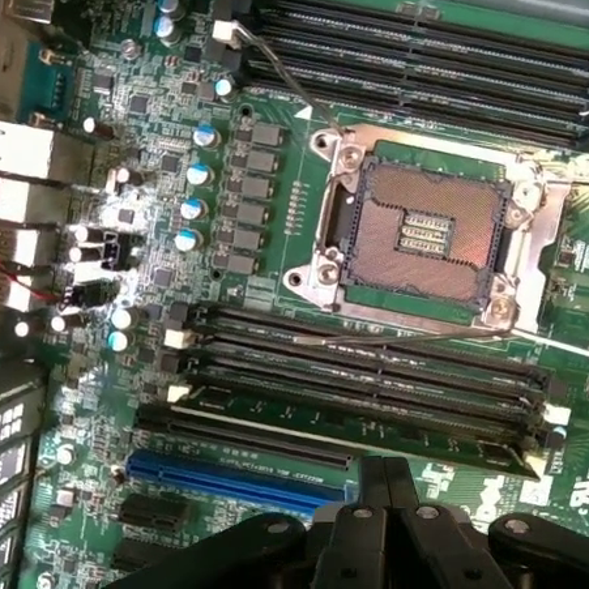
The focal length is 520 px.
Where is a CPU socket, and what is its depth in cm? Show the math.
Location: (445, 237)
Edges: (320, 213), (539, 256)
Span in the image = √((539 − 320)² + (256 − 213)²) = 223 px
Actual span ≈ 8.6 cm
Distance from the camera = focal length × actual span / span in the image = 520 × 8.6 / 223 = 20.1 cm
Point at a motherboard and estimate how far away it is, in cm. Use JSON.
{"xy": [472, 259], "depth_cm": 20.6}
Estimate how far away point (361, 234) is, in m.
0.206
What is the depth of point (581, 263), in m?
0.207
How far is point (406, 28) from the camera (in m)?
0.199
